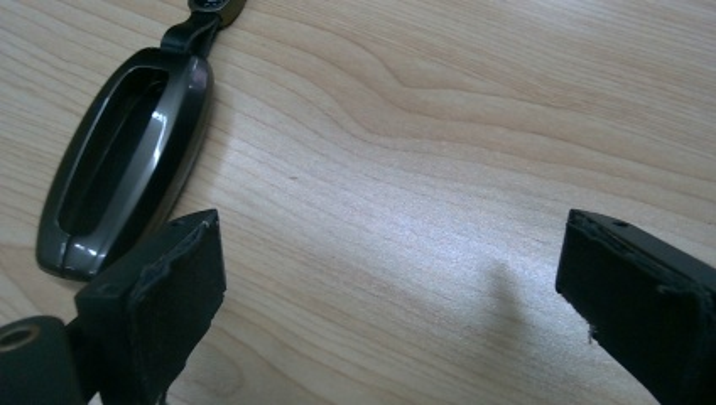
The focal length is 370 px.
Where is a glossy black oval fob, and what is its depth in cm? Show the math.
Position in the image: (132, 149)
Endpoints: (89, 109), (195, 158)
Span in pixels = sqrt((195 - 89)**2 + (158 - 109)**2) = 117 px
Actual span ~ 3.9 cm
Distance = focal length * actual span / span in pixels = 370 * 3.9 / 117 = 12.3 cm
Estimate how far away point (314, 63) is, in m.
0.15
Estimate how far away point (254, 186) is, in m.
0.13
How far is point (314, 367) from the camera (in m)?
0.11
